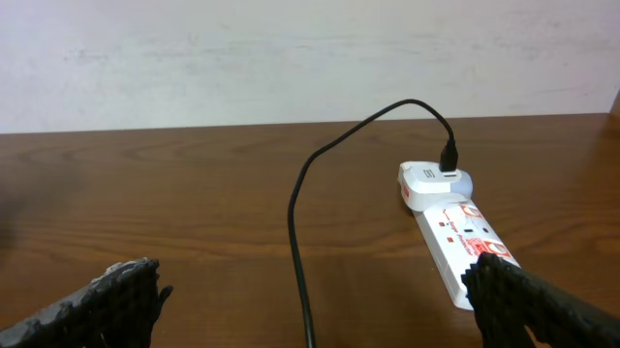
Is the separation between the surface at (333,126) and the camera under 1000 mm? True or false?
true

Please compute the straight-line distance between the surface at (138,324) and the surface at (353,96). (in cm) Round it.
roughly 55 cm

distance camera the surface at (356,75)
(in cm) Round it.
roughly 57 cm

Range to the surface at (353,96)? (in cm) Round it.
roughly 59 cm

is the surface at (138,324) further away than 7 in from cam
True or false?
false

